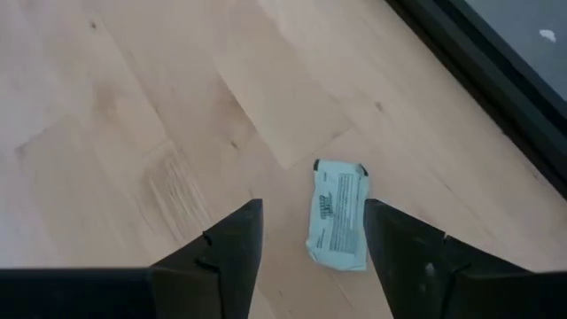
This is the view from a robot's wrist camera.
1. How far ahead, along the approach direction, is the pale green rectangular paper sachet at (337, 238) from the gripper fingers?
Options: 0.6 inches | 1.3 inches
1.3 inches
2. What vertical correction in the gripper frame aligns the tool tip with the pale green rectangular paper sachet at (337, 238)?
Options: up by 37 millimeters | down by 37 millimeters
down by 37 millimeters
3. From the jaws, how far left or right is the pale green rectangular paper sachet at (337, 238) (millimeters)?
right by 18 millimeters
